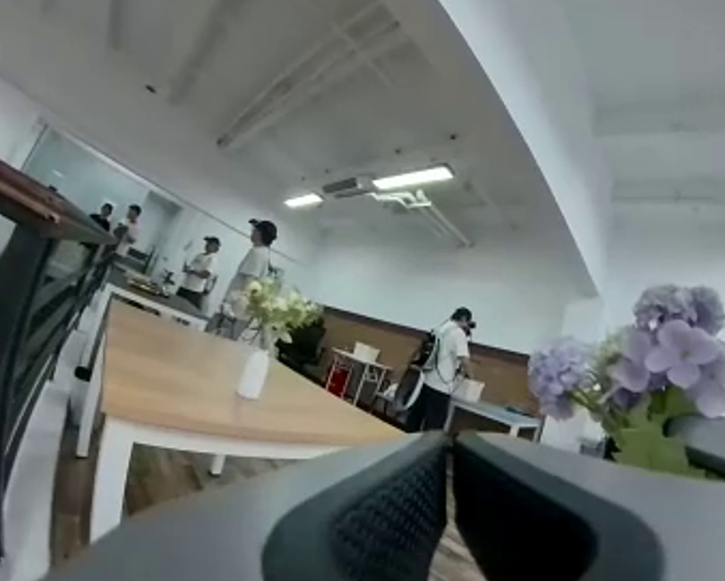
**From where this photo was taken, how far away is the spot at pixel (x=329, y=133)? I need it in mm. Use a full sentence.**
The spot at pixel (x=329, y=133) lies at roughly 4418 mm from the camera.

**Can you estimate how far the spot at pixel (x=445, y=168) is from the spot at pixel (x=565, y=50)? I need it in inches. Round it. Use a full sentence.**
The distance separating the spot at pixel (x=565, y=50) and the spot at pixel (x=445, y=168) is roughly 64 in.

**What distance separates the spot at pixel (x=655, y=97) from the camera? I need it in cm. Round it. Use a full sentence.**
Measured from the camera, the spot at pixel (x=655, y=97) is 169 cm away.

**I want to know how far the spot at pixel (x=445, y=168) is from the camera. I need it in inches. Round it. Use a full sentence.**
The camera sees the spot at pixel (x=445, y=168) at a depth of 122 in.

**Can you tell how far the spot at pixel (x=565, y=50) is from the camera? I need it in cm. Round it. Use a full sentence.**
The camera sees the spot at pixel (x=565, y=50) at a depth of 164 cm.

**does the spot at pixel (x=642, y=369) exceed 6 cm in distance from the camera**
Yep

